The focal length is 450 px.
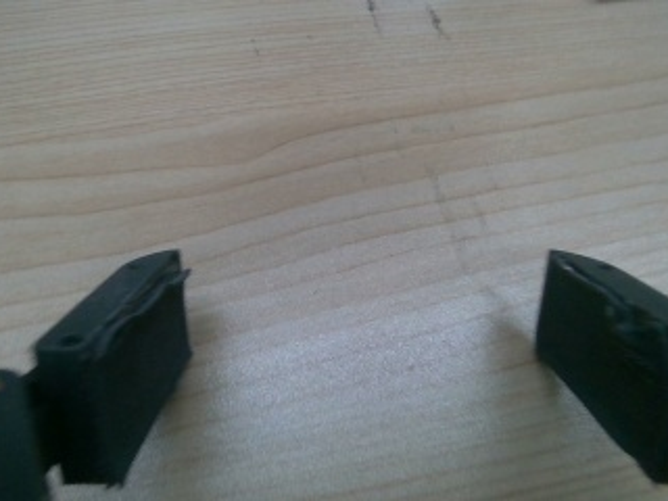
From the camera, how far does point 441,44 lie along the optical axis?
0.157 metres

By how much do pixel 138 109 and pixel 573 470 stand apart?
146mm

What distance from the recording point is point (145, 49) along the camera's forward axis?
146 millimetres

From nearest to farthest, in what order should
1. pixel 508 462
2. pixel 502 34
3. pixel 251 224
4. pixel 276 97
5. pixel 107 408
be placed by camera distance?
pixel 107 408 → pixel 508 462 → pixel 251 224 → pixel 276 97 → pixel 502 34

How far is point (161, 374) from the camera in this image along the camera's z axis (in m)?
0.077

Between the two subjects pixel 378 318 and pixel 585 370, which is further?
pixel 378 318

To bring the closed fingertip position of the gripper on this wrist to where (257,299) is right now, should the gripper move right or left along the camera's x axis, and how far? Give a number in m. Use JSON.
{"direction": "left", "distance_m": 0.023}

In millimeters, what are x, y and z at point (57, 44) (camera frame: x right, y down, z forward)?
(-91, -68, 144)

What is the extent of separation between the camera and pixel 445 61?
153 mm

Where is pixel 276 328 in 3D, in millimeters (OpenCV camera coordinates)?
(-14, 18, 106)

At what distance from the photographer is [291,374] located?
0.333 ft

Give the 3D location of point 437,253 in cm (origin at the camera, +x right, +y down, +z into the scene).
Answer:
(2.7, 0.1, 11.9)

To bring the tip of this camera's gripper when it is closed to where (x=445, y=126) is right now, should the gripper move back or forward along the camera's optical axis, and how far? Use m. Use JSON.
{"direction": "forward", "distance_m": 0.026}

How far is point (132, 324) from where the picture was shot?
0.226 ft

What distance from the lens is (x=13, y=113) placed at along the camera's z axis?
130 millimetres

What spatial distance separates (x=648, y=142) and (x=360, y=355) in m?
0.114

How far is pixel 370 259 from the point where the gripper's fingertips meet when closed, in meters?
0.007

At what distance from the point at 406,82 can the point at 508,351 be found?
8.9 cm

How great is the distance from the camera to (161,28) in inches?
5.97

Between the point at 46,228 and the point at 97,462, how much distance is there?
0.074 m

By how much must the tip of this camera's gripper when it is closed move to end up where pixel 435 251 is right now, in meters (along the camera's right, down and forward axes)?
(0.021, -0.007, 0.005)

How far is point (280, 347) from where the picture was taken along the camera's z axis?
0.342 ft

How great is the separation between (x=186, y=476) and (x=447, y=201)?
9.3 cm

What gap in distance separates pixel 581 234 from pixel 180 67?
5.10 inches

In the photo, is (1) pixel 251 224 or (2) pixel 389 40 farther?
(2) pixel 389 40

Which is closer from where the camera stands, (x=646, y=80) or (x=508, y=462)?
(x=508, y=462)

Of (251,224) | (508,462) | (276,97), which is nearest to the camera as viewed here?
(508,462)
